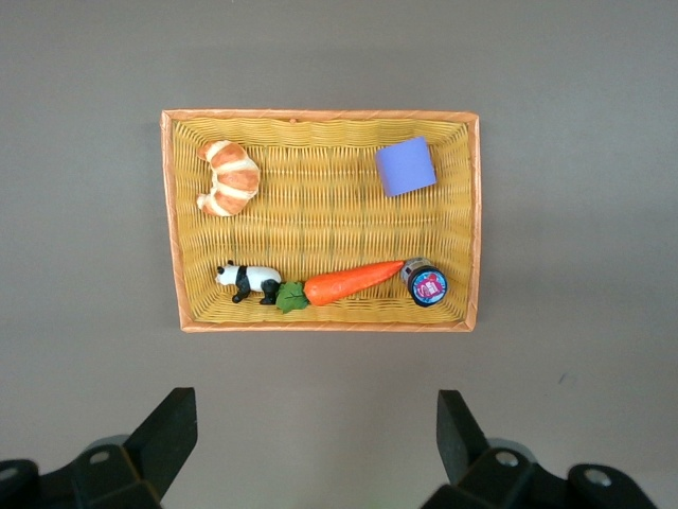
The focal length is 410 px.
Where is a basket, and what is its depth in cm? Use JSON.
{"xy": [321, 216], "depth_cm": 58.2}
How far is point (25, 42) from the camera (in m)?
0.542
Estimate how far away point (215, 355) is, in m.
0.615
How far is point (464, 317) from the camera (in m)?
0.549
